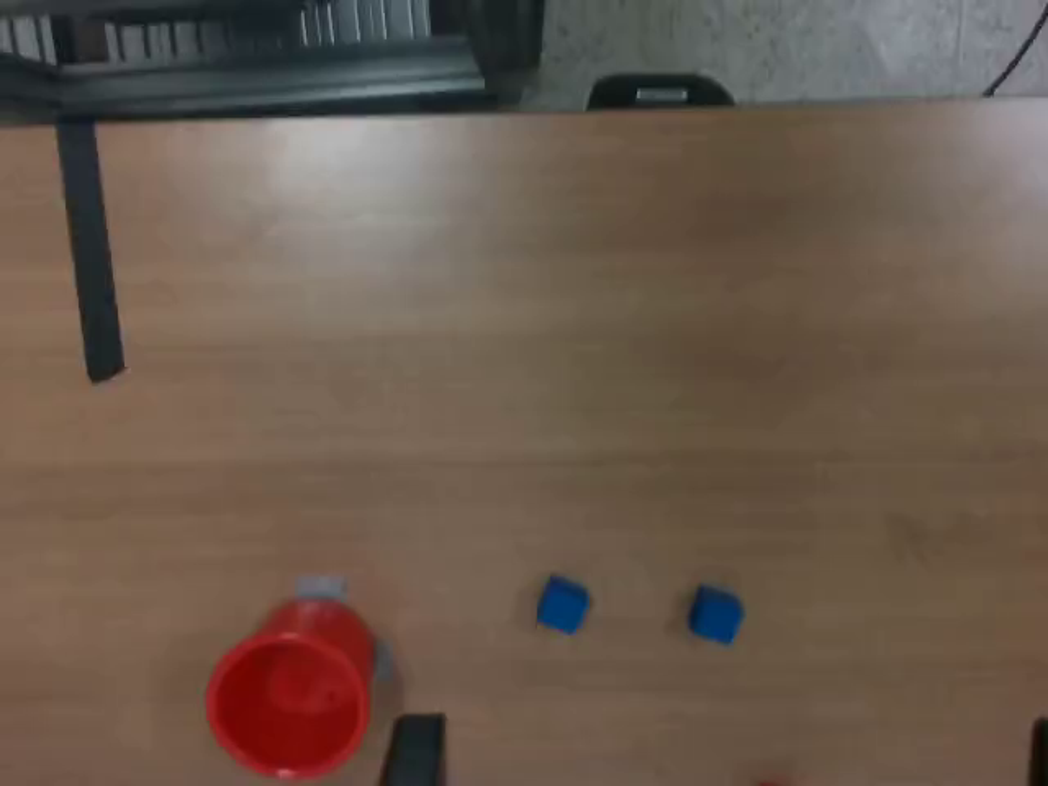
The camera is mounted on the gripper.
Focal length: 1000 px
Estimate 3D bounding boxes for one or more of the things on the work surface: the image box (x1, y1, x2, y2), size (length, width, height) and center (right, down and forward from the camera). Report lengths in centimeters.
- blue cube: [537, 576, 590, 635], [2.9, 2.8, 2.7], [2.4, 13.4, 64.1] cm
- blue cube: [689, 586, 745, 645], [2.9, 2.8, 2.7], [12.1, 13.9, 64.2] cm

